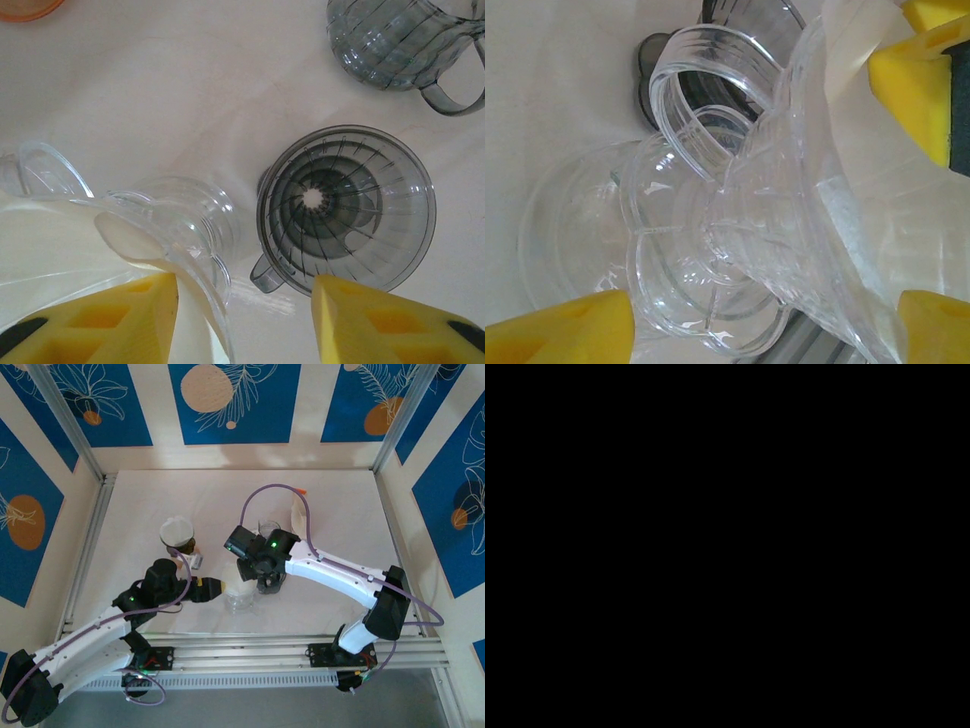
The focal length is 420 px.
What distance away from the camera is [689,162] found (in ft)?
0.414

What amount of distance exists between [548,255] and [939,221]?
0.180 meters

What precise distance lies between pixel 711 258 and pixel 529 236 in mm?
110

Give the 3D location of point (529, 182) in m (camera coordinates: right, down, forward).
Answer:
(-0.099, 0.000, 0.218)

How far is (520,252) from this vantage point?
0.687 ft

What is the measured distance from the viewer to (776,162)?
96 mm

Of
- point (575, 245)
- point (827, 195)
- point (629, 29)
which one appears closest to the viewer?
point (827, 195)

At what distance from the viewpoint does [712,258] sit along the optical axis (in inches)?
5.93

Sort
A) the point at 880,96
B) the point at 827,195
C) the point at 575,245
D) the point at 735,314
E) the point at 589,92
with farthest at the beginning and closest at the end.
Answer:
the point at 589,92 → the point at 575,245 → the point at 735,314 → the point at 880,96 → the point at 827,195

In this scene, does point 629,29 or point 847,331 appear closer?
point 847,331

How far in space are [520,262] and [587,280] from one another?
0.113ft

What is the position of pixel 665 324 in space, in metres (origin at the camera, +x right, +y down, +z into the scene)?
(-0.020, 0.047, 0.144)

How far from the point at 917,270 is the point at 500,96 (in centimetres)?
20.6

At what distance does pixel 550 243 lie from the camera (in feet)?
0.721

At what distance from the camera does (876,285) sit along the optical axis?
0.285 feet

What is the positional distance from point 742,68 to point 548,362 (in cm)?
6.6

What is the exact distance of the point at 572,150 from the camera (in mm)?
236

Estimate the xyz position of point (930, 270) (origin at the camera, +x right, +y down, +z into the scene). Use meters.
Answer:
(0.063, 0.027, 0.127)

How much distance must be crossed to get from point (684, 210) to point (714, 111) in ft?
0.159

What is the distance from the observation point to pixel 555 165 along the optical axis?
228mm

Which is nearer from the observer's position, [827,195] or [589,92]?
[827,195]

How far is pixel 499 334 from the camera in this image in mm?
76

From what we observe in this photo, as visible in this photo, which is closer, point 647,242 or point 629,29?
point 647,242
